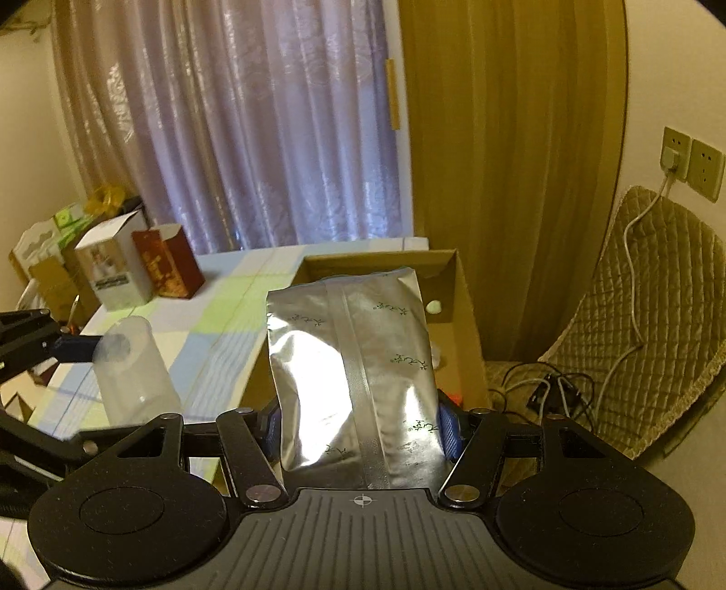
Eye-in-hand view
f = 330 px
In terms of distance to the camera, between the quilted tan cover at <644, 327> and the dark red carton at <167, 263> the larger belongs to the dark red carton.
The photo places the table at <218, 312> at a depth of fifty-eight centimetres.
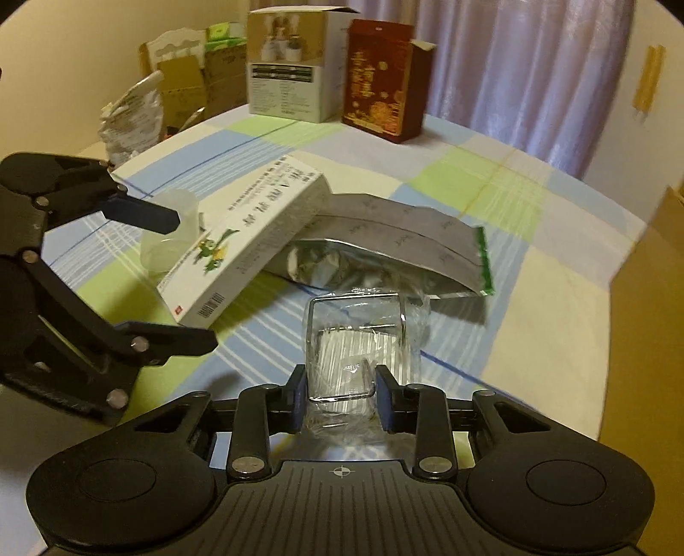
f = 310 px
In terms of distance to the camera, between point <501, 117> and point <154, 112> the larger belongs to point <501, 117>.
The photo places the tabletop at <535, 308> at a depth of twenty-one centimetres.
